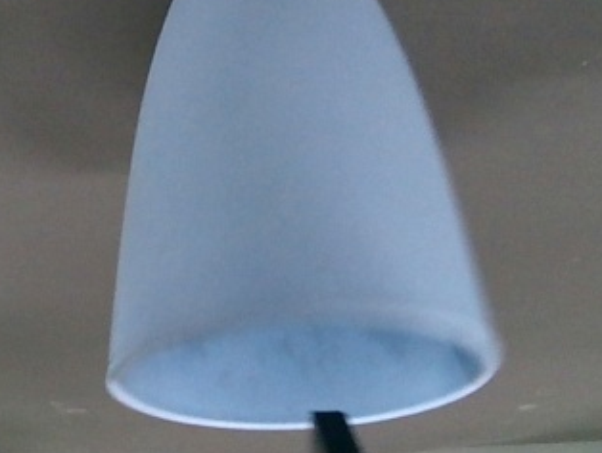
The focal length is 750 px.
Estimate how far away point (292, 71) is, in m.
0.149
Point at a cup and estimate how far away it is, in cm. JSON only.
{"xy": [294, 206], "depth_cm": 13.0}
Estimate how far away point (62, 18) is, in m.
0.204
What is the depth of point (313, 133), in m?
0.140
